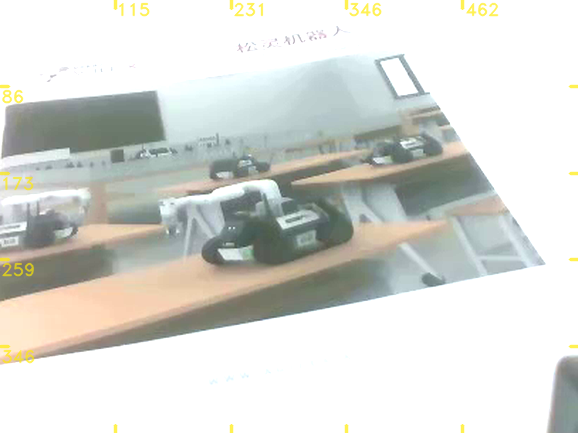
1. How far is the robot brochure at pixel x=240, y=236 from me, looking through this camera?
36.1 centimeters
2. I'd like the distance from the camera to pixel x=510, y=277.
32.8 centimeters
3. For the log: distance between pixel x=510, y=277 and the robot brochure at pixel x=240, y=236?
11.1 centimeters
